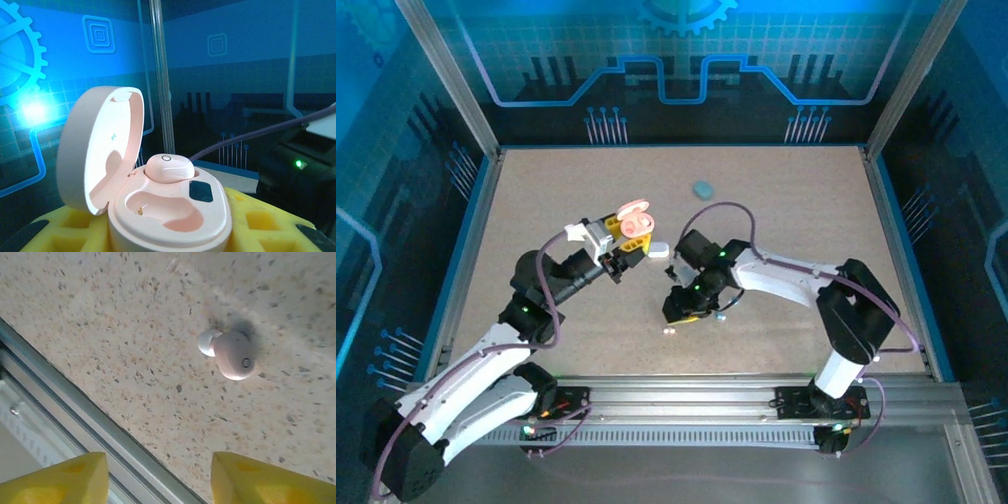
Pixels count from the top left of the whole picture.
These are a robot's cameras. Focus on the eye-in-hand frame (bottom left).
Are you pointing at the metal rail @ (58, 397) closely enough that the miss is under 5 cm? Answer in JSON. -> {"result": false}
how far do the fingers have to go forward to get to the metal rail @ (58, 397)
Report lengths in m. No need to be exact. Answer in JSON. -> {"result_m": 0.15}
